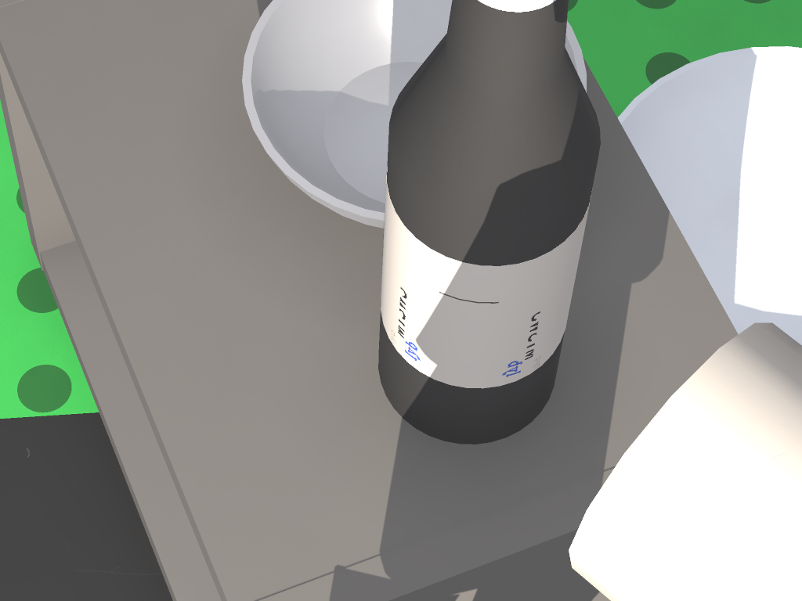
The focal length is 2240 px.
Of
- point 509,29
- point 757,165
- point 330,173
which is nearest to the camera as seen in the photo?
point 509,29

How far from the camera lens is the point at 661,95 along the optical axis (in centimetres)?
99.2

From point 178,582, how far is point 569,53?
27.4cm

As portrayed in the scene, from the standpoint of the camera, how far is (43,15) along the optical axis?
32.22 inches

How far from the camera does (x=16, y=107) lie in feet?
2.868

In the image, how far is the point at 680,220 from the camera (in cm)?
99.8

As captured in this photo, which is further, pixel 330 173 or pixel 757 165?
pixel 757 165

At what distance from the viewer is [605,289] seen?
768mm

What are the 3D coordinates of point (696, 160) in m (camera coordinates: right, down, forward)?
(0.133, -0.063, 1.007)

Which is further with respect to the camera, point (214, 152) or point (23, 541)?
point (23, 541)

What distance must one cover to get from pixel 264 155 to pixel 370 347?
0.282 feet

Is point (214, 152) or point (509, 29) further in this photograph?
point (214, 152)

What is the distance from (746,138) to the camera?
101.2 centimetres

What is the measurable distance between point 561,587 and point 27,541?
25.8 centimetres

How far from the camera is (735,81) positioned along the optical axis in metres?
1.005

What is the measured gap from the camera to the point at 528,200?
61.3 centimetres

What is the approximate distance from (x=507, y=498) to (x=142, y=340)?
5.29 inches

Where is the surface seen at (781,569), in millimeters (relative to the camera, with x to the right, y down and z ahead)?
(63, 45, 373)

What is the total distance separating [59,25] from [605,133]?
0.203m

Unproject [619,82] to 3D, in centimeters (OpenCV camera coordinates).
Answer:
(10.2, -10.1, 104.0)

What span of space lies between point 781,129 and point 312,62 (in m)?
0.299

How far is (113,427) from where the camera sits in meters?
0.926

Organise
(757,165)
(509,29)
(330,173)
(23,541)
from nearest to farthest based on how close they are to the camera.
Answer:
(509,29) → (330,173) → (23,541) → (757,165)
